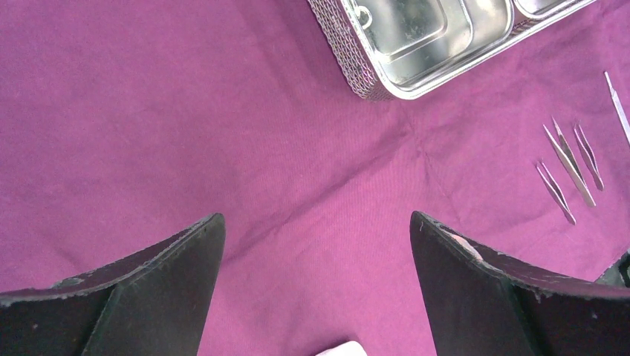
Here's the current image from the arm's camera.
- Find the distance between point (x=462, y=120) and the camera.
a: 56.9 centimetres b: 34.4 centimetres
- b: 34.4 centimetres
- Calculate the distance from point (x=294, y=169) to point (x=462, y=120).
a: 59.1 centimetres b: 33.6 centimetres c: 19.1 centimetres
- c: 19.1 centimetres
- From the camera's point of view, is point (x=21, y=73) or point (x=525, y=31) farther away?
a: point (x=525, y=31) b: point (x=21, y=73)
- a: point (x=525, y=31)
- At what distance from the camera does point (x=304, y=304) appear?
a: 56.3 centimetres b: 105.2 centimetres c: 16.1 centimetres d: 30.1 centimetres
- d: 30.1 centimetres
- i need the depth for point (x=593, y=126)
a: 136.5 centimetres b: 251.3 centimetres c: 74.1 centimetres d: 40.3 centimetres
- d: 40.3 centimetres
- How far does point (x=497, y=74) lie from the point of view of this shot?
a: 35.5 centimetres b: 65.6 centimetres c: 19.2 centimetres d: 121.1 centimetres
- a: 35.5 centimetres
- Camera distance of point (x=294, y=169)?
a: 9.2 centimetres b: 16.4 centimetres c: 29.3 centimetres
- c: 29.3 centimetres
